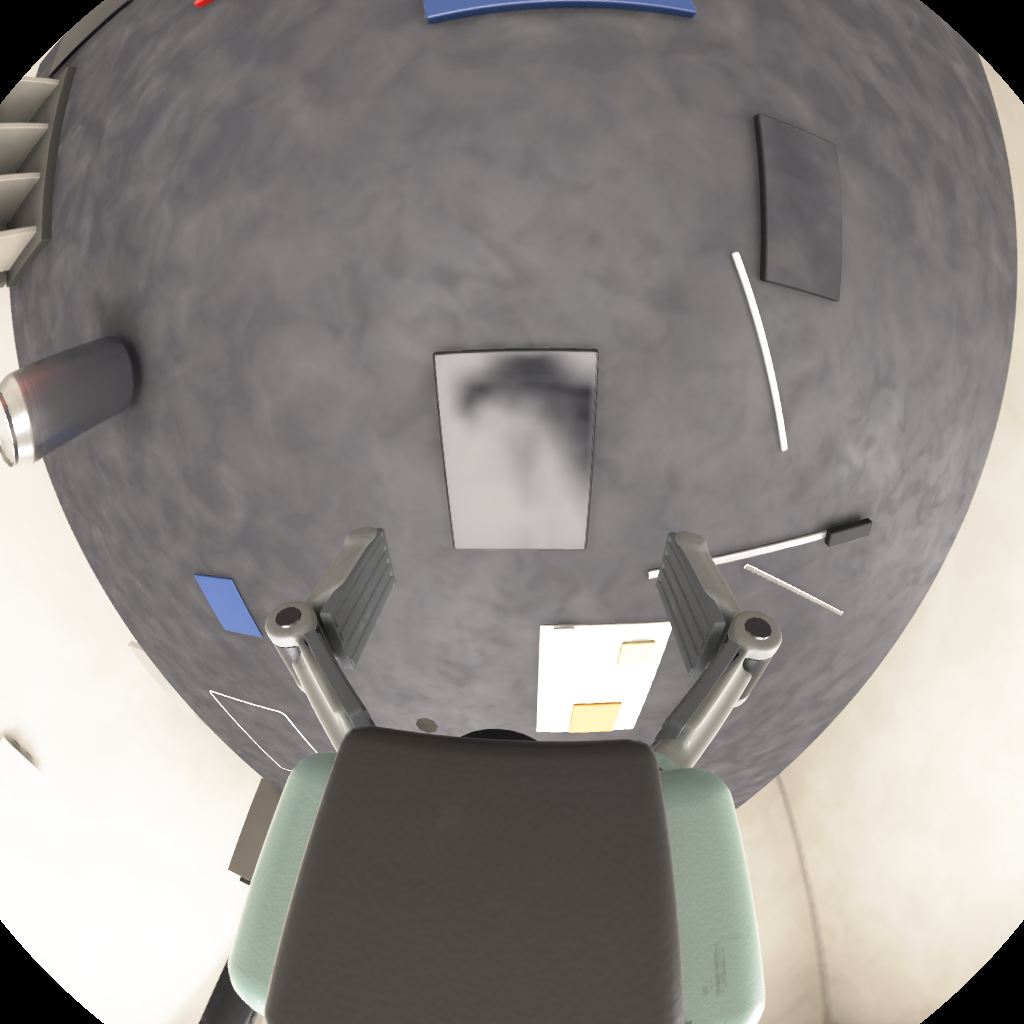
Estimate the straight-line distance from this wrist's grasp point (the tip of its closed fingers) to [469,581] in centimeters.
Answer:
15.7

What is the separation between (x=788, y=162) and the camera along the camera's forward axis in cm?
11.8

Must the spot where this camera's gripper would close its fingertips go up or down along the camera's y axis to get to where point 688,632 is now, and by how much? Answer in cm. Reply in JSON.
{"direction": "down", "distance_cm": 1.9}

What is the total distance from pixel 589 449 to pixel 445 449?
0.275 feet

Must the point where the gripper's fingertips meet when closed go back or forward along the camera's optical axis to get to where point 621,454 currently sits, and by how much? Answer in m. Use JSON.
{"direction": "forward", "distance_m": 0.093}

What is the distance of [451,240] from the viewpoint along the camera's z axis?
171 mm

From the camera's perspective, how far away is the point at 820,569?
26.6 cm

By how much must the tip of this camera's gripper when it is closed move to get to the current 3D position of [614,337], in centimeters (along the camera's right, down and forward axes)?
(5.1, -11.0, 5.8)

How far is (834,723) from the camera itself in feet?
5.533

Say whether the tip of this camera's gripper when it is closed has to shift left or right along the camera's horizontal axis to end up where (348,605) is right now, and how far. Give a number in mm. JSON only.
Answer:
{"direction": "left", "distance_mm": 51}

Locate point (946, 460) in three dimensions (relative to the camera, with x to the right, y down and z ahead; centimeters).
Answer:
(40.0, -4.7, 20.1)

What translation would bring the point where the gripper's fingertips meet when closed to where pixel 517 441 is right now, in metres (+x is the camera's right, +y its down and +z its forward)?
(-0.001, -0.056, 0.087)

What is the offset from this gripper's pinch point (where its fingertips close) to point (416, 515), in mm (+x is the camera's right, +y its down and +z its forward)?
(-68, -14, 122)

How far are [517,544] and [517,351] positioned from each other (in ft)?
0.403

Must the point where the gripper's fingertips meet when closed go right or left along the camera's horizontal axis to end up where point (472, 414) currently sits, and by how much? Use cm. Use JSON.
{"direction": "left", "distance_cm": 2.7}

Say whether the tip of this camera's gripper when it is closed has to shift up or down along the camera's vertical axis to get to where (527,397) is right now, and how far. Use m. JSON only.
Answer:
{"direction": "up", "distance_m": 0.079}

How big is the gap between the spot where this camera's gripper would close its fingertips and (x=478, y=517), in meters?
0.118

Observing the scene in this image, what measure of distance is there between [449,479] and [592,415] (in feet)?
0.305

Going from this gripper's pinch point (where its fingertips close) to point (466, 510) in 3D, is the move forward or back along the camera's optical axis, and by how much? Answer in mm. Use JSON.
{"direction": "forward", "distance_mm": 112}

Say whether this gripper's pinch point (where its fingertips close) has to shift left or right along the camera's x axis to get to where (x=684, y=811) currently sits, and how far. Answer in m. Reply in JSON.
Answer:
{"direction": "right", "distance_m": 0.019}
